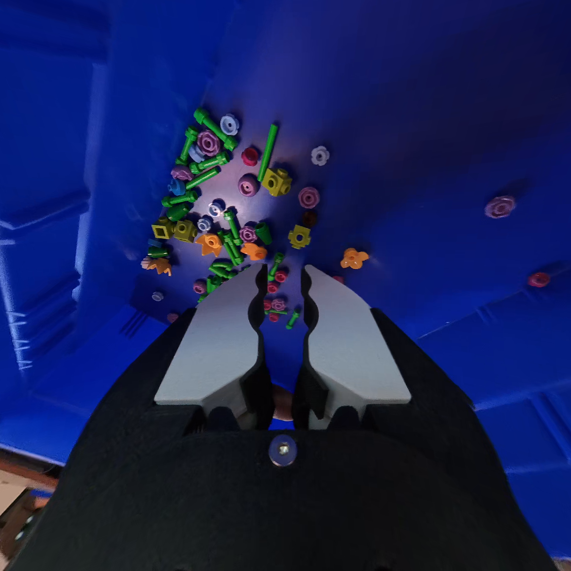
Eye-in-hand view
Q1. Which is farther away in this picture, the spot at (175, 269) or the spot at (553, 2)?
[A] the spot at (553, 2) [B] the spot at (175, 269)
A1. B

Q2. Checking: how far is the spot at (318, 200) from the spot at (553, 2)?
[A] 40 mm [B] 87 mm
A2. B

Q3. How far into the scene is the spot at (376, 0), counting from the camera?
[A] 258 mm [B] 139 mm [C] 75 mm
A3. C

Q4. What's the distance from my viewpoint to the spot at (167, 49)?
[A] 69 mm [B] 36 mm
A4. A

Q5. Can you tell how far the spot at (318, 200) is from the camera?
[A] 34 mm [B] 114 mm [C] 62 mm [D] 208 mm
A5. B

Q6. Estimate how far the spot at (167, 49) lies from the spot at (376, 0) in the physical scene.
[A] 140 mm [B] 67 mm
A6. B

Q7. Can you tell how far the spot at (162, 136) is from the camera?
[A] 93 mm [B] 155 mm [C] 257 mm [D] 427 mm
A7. A

